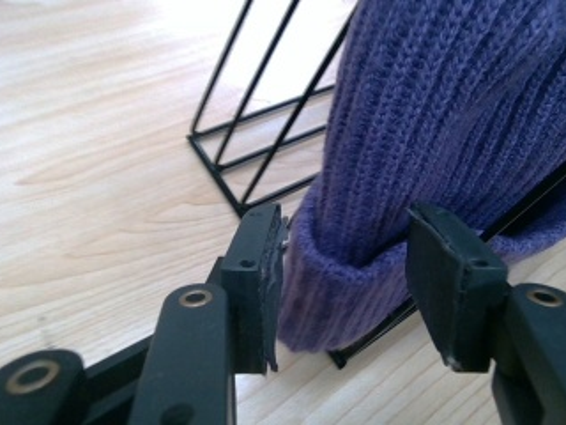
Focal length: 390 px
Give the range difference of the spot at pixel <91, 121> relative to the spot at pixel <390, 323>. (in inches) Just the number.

2.2

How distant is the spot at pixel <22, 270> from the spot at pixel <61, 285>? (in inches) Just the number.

0.8

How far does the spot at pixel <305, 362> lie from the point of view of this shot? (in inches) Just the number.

7.0

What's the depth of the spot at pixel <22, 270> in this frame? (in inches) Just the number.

7.5

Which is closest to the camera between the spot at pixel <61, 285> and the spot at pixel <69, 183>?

spot at pixel <61, 285>

